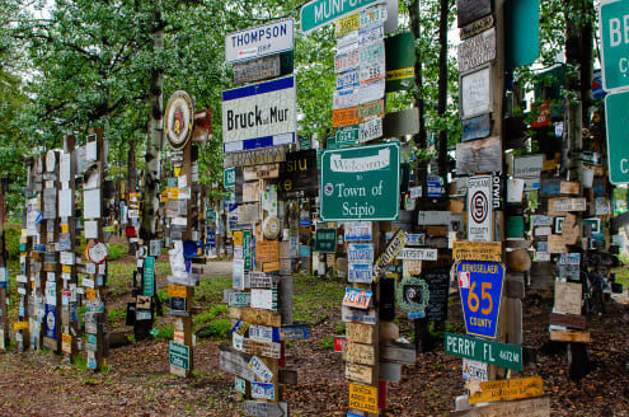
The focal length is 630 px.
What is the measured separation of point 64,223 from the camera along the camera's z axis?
13.1 m

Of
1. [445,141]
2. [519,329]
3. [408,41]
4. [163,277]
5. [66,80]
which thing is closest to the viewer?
[519,329]

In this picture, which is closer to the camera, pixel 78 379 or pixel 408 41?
pixel 408 41

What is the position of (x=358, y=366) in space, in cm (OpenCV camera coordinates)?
(51, 185, 738)

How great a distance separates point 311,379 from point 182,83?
8550 mm

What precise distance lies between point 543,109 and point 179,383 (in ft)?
24.7

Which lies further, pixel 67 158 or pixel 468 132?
pixel 67 158

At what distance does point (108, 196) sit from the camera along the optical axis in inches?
482

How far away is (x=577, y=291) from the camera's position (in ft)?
31.9

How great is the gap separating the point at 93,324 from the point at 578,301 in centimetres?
848

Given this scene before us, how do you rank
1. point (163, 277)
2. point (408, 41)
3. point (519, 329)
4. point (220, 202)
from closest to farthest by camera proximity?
point (519, 329) < point (408, 41) < point (163, 277) < point (220, 202)

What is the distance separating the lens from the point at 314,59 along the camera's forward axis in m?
22.4

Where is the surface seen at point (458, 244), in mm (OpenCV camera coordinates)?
(1384, 358, 6299)

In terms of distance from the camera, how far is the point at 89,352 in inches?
470

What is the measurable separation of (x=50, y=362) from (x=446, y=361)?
8.09 meters

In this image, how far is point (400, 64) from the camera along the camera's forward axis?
23.9 feet

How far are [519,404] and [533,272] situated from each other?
8.11 metres

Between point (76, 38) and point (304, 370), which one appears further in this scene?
point (76, 38)

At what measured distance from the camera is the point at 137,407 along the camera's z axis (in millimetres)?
9185

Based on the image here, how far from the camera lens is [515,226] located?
613cm

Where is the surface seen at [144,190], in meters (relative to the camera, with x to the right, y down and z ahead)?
(-4.51, -0.49, 16.37)

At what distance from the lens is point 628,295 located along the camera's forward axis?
59.6ft

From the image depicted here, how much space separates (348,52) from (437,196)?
17.7 ft
